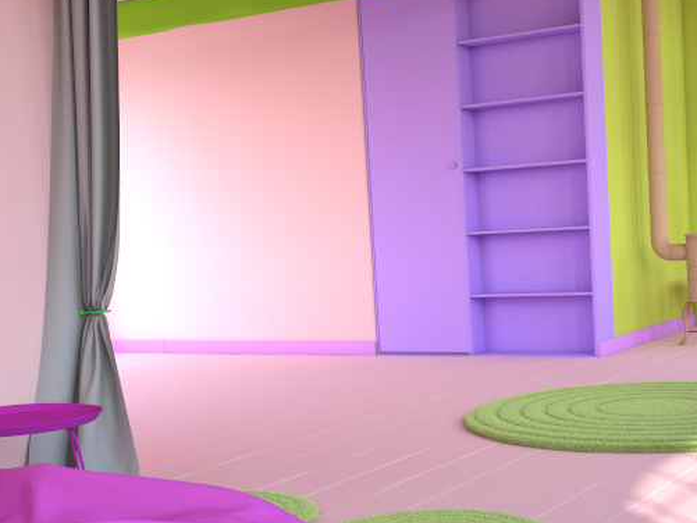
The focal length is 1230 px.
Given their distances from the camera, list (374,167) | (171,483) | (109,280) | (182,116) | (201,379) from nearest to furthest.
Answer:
(171,483)
(109,280)
(201,379)
(374,167)
(182,116)

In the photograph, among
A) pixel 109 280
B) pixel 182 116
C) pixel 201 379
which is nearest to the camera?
pixel 109 280

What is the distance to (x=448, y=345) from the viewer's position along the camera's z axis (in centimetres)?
939

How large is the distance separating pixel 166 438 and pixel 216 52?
4.90 meters

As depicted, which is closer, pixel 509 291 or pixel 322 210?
pixel 509 291

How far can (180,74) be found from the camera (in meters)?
10.7

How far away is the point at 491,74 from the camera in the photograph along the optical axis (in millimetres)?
9358

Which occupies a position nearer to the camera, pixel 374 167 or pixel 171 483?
pixel 171 483

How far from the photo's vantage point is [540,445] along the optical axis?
218 inches

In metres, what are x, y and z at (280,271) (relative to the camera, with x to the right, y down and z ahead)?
(-0.57, 0.09, 10.23)

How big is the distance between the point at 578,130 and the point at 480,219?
3.33 feet

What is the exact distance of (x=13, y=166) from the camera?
4.95m

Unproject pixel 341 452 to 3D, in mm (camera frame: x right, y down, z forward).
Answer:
(-33, 889, 5697)

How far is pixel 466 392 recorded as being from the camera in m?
7.40

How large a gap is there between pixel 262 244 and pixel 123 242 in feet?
5.15

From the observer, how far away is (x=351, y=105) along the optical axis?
32.0 feet

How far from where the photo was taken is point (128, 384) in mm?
8785

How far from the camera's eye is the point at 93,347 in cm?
511

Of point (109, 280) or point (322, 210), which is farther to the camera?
point (322, 210)

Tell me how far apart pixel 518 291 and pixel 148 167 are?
142 inches

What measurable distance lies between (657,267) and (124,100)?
4.84m

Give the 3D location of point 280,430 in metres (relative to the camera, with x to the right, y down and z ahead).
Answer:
(-0.36, 0.89, 6.43)

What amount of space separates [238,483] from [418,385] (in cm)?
285
